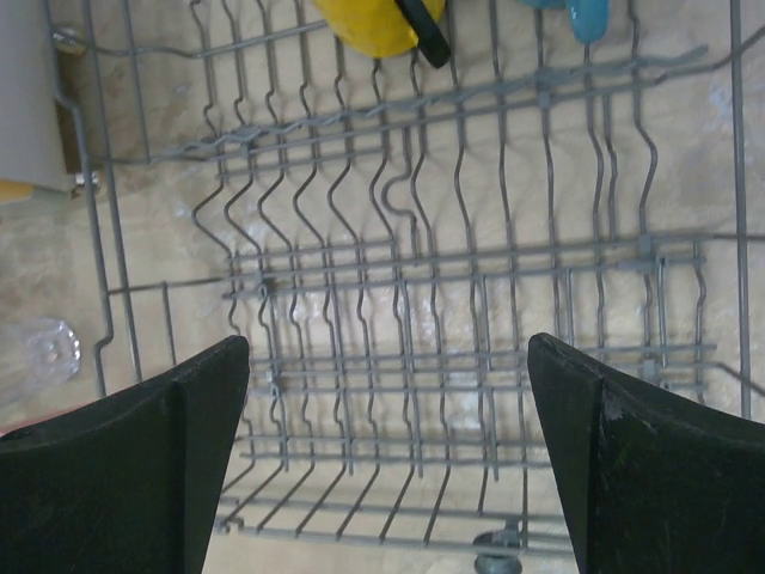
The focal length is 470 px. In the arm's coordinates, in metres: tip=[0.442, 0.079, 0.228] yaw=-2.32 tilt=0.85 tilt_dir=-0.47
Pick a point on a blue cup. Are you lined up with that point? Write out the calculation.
Blue cup: pixel (591, 26)
Going straight down, the gripper lands at: (474, 290)
Offset right in the picture: about 0.070 m
Offset up in the picture: about 0.152 m
Picture right, in the arm's axes = (cos(yaw), sin(yaw)) = (cos(-2.32), sin(-2.32)) = (-0.681, -0.732)
Picture up, in the arm's axes = (-sin(yaw), cos(yaw)) = (0.732, -0.681)
Move = offset right * picture right + offset up * picture up = 0.070 * (-0.681, -0.732) + 0.152 * (0.732, -0.681) = (0.064, -0.155) m
New position = tip + move = (0.442, 0.079) + (0.064, -0.155) = (0.506, -0.076) m
Distance to move = sqrt(0.064^2 + (-0.155)^2) = 0.168 m
Lined up (within 0.02 m)? 0.168 >= 0.02, so no
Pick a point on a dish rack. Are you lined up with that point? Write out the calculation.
Dish rack: pixel (389, 307)
Going straight down, the gripper lands at: (474, 290)
Offset right in the picture: about -0.067 m
Offset up in the picture: about -0.016 m
Picture right, in the arm's axes = (cos(yaw), sin(yaw)) = (cos(-2.32), sin(-2.32)) = (-0.681, -0.732)
Picture up, in the arm's axes = (-sin(yaw), cos(yaw)) = (0.732, -0.681)
Move = offset right * picture right + offset up * picture up = -0.067 * (-0.681, -0.732) + (-0.016) * (0.732, -0.681) = (0.034, 0.060) m
New position = tip + move = (0.442, 0.079) + (0.034, 0.060) = (0.476, 0.139) m
Distance to move = sqrt(0.034^2 + 0.060^2) = 0.069 m
Lined up (within 0.02 m)? 0.069 >= 0.02, so no
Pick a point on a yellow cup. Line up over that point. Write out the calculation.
Yellow cup: pixel (384, 29)
Going straight down, the gripper lands at: (474, 290)
Offset right in the picture: about -0.053 m
Offset up in the picture: about 0.171 m
Picture right, in the arm's axes = (cos(yaw), sin(yaw)) = (cos(-2.32), sin(-2.32)) = (-0.681, -0.732)
Picture up, in the arm's axes = (-sin(yaw), cos(yaw)) = (0.732, -0.681)
Move = offset right * picture right + offset up * picture up = -0.053 * (-0.681, -0.732) + 0.171 * (0.732, -0.681) = (0.161, -0.078) m
New position = tip + move = (0.442, 0.079) + (0.161, -0.078) = (0.603, 0.001) m
Distance to move = sqrt(0.161^2 + (-0.078)^2) = 0.179 m
Lined up to begin with (within 0.02 m)? 0.179 >= 0.02, so no
